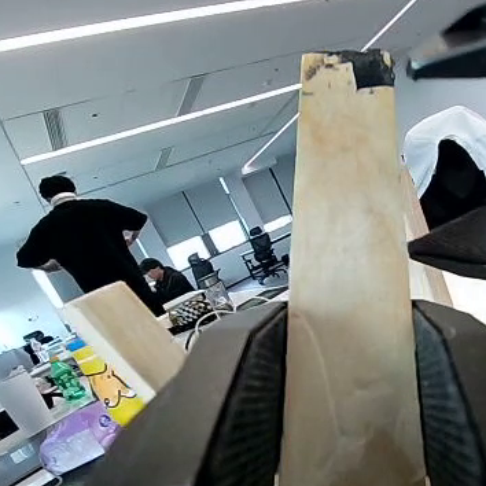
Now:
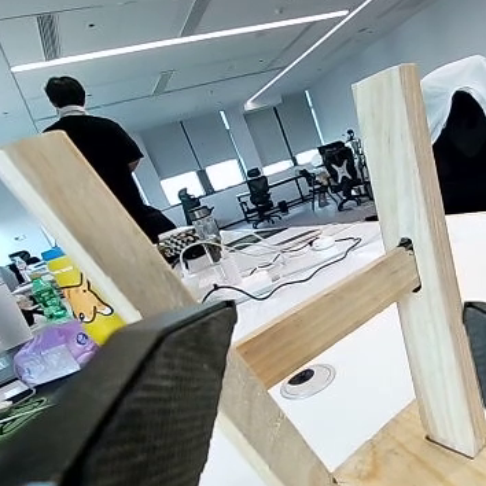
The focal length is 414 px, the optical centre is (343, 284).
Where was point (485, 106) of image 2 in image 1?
[471, 150]
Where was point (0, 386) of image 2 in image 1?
[25, 477]
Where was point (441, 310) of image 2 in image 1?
hidden
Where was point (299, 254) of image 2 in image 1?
hidden
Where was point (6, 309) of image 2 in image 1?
[27, 396]
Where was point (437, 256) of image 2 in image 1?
hidden
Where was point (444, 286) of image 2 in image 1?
hidden
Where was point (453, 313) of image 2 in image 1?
hidden
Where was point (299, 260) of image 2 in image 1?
hidden
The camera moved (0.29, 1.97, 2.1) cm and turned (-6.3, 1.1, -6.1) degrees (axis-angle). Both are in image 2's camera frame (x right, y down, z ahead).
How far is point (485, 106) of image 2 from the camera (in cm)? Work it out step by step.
Same point in image 1: (471, 150)
Lens distortion: small
Without the rotation = (471, 150) rotated by (6.3, -1.1, 6.1) degrees = (484, 114)
Disparity in y = 114 - 106 = 8 px, too small to triangulate
Depth by eye ≈ 159.3 cm
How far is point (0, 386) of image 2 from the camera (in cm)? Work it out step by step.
Same point in image 1: (25, 477)
Lens distortion: small
Without the rotation = (25, 477) rotated by (6.3, -1.1, 6.1) degrees = (9, 393)
Disparity in x = 9 - 0 = 9 px, too small to triangulate
Depth by eye ≈ 79.0 cm
